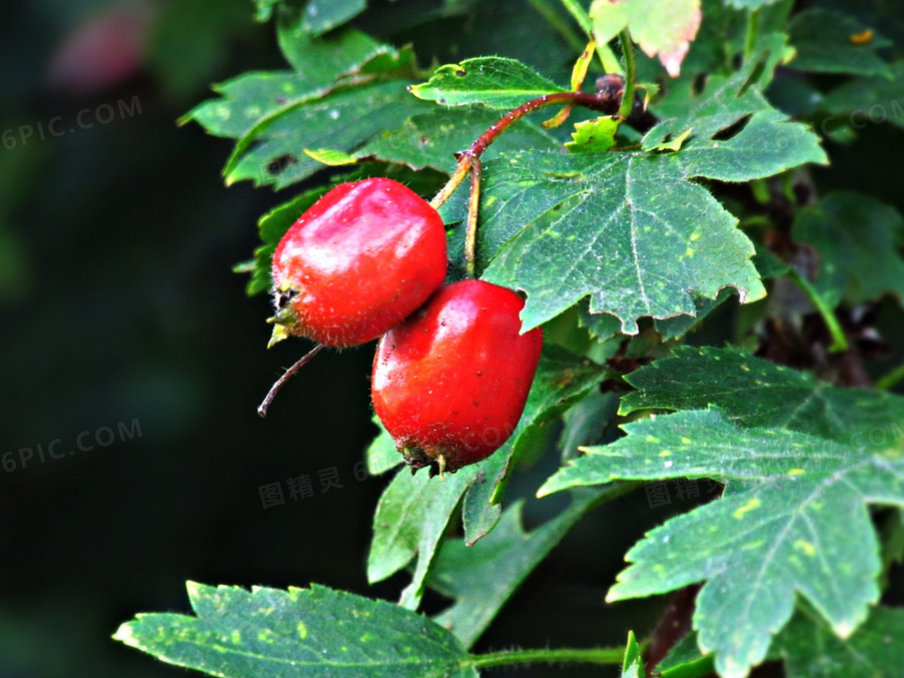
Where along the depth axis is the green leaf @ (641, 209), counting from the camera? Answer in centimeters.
12.6 cm

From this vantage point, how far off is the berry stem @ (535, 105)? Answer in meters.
0.129 m

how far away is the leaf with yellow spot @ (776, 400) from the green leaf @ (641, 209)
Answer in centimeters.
2.2 cm

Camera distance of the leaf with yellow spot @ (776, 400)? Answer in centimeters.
13.7 cm

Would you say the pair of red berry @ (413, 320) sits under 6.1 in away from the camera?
yes

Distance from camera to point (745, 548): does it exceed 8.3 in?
no

